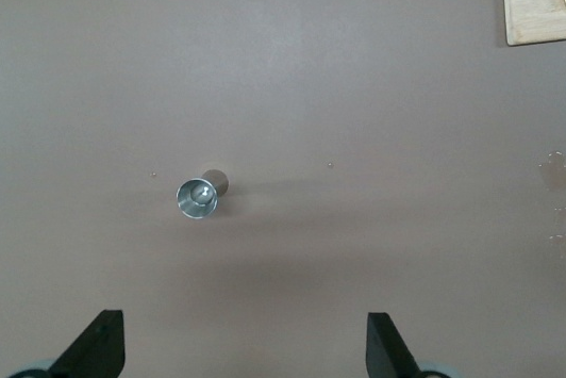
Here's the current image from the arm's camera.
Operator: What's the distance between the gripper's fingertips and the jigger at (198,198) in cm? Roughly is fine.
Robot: 35 centimetres.
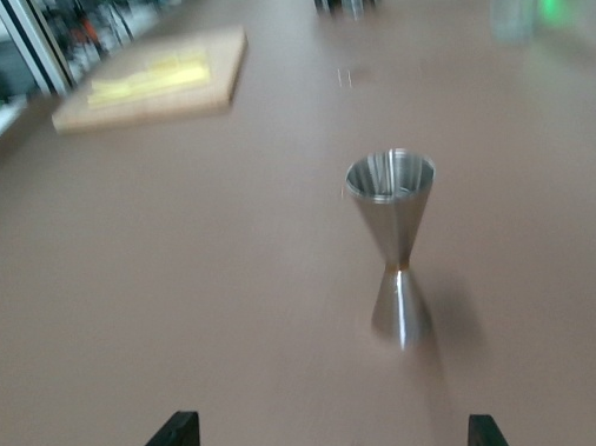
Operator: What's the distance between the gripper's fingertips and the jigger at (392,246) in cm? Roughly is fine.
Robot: 12 centimetres.
